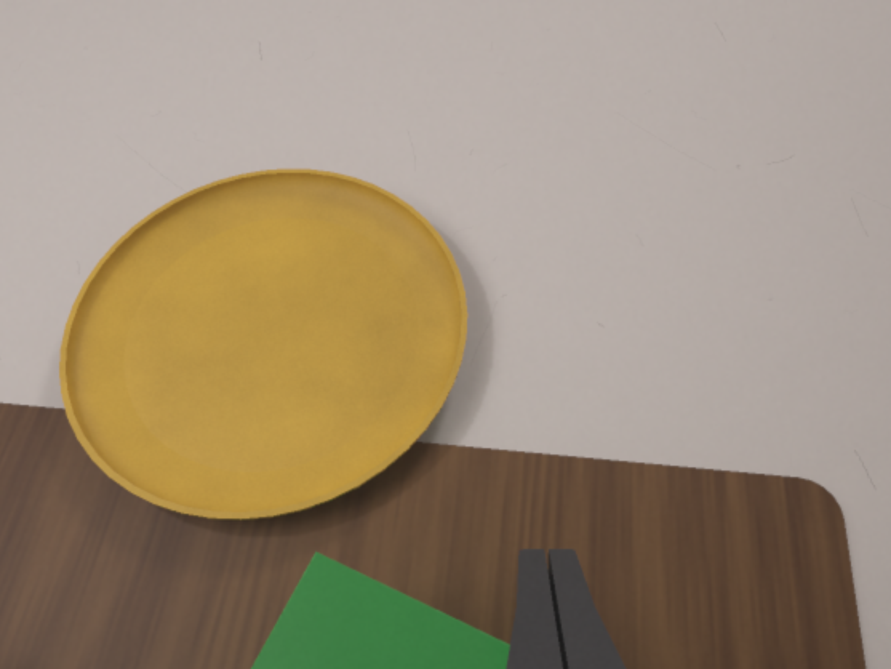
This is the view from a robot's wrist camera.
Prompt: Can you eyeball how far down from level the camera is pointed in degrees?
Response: 60

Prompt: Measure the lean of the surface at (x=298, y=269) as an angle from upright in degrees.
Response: 90

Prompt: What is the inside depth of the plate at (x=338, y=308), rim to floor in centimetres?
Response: 0.9

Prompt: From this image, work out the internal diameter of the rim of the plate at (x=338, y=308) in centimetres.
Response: 13.3

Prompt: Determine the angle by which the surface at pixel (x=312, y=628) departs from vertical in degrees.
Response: 90

